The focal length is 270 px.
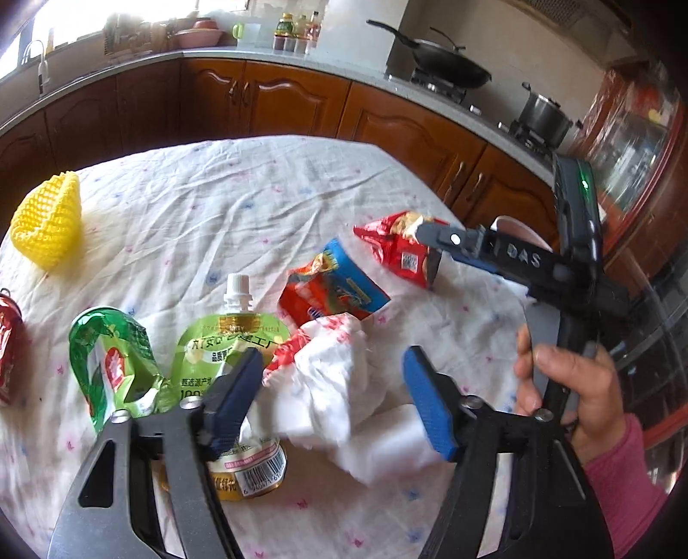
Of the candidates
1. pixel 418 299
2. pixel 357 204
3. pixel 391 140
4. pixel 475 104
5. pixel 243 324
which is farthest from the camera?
pixel 475 104

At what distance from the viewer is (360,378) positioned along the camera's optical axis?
121 millimetres

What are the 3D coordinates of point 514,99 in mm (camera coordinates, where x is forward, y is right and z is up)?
(754, 823, 821)

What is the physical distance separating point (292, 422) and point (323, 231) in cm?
18.7

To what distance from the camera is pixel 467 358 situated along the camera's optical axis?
0.201 meters

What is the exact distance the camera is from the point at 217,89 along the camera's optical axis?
0.824 m

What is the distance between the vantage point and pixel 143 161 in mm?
274

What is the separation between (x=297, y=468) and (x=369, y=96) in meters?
0.860

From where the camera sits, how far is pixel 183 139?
3.533 feet

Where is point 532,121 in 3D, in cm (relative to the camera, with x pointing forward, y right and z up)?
(60.6, 72.0, 57.3)

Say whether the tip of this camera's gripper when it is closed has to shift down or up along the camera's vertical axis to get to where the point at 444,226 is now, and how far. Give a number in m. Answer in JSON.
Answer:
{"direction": "up", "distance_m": 0.072}

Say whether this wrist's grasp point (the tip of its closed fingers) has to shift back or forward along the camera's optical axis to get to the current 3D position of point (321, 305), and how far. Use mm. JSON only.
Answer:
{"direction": "forward", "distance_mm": 38}

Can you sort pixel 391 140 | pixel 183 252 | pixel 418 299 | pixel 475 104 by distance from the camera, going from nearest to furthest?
1. pixel 183 252
2. pixel 418 299
3. pixel 391 140
4. pixel 475 104

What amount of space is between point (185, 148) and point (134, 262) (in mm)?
224

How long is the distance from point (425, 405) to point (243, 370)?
0.232 feet

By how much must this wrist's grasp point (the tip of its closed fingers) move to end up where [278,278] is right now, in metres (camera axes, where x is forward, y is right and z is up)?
(0.079, -0.042, 0.038)

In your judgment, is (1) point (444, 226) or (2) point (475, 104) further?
(2) point (475, 104)

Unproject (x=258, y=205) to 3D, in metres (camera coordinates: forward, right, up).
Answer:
(0.260, -0.075, 0.080)

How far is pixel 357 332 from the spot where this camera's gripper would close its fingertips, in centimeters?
1.7

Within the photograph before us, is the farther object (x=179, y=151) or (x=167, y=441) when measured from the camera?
(x=179, y=151)

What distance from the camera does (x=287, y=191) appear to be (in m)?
0.285

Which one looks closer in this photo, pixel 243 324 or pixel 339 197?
pixel 243 324

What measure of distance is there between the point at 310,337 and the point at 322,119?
33.82 inches

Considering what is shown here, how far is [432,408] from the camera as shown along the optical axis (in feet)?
0.264

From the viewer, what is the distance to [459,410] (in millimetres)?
71

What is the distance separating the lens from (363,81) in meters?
0.619

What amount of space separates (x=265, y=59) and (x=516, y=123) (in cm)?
94.7
